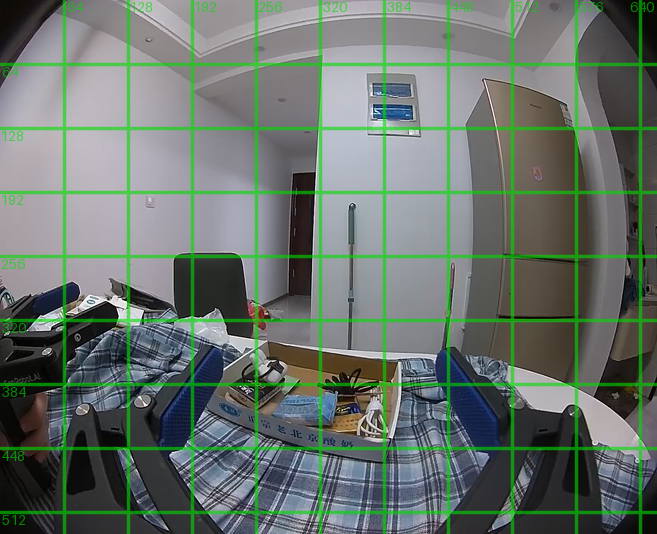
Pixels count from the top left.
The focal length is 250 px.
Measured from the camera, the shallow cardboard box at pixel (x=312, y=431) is 0.23 meters away.
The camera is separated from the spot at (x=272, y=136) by 3.19 meters.
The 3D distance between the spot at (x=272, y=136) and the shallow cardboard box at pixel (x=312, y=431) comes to 3.73 meters.
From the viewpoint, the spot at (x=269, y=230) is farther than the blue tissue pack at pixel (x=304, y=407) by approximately 3.33 meters.
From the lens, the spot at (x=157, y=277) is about 1.70 meters away.
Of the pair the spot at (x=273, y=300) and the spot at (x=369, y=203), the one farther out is the spot at (x=273, y=300).
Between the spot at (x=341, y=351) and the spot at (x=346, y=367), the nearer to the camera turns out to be the spot at (x=346, y=367).
